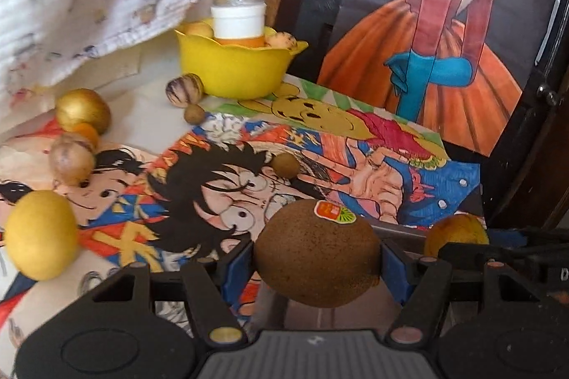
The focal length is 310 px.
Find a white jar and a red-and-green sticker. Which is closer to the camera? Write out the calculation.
White jar: at (238, 18), depth ≈ 40.0 cm
Red-and-green sticker: at (334, 212), depth ≈ 13.2 cm
Depths: 13.2 < 40.0
Answer: red-and-green sticker
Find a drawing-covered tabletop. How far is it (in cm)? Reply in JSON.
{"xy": [135, 203], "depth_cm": 22.8}
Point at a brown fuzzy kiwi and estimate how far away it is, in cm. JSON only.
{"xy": [317, 253], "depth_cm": 12.1}
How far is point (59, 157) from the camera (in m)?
0.194
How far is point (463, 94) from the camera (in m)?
0.806
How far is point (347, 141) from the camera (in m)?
0.386
